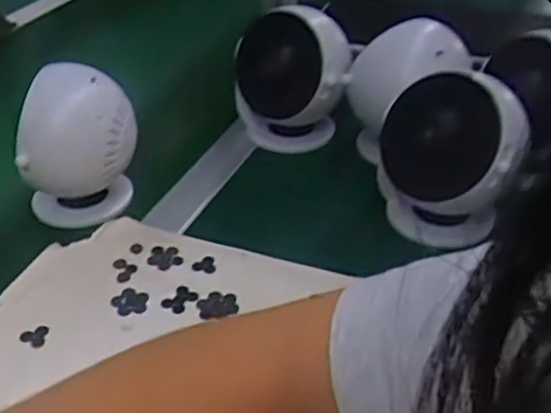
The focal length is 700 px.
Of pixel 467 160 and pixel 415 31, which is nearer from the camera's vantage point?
pixel 467 160

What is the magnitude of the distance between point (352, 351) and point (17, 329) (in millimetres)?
280

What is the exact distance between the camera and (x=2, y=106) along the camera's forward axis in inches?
47.44

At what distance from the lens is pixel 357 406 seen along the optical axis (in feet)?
0.937

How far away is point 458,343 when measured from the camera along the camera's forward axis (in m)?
0.285

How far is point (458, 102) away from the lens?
1.776 feet

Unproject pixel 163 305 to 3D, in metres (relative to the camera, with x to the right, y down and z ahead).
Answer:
(-0.080, 0.071, 0.502)

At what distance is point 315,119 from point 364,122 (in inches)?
1.96

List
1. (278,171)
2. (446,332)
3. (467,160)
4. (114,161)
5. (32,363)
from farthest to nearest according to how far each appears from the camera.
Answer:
(278,171) → (114,161) → (467,160) → (32,363) → (446,332)

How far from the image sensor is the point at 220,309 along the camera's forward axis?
499mm

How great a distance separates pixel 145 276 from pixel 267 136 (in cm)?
22.8

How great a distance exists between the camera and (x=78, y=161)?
0.548 metres

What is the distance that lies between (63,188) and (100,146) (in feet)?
0.163

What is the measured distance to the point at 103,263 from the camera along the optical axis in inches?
20.96

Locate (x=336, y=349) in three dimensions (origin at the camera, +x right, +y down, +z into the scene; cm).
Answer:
(2.5, 5.9, 29.0)

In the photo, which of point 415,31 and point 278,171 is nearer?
point 415,31

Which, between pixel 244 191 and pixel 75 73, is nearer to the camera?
pixel 75 73

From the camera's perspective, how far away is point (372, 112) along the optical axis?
678 mm

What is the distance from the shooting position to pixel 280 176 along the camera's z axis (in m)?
0.669

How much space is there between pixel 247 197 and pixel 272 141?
0.062 m

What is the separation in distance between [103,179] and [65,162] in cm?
3.7

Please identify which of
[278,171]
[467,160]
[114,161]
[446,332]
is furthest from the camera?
[278,171]

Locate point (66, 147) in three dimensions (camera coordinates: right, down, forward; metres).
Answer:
(-0.161, -0.046, 0.535)
